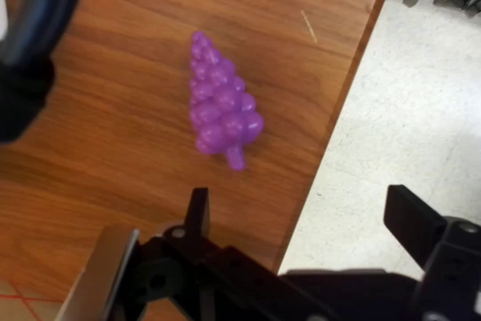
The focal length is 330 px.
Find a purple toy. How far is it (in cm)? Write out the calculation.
Position in the image: (222, 97)
Edge pixels: (189, 101), (254, 101)
Apparent size = 254 - 189 = 65 px
Actual size ~ 3.8 cm
Depth = focal length * actual size / apparent size = 330 * 3.8 / 65 = 19.3 cm
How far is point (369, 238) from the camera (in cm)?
104.1
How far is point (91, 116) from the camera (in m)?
0.231
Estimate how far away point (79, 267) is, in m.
0.255
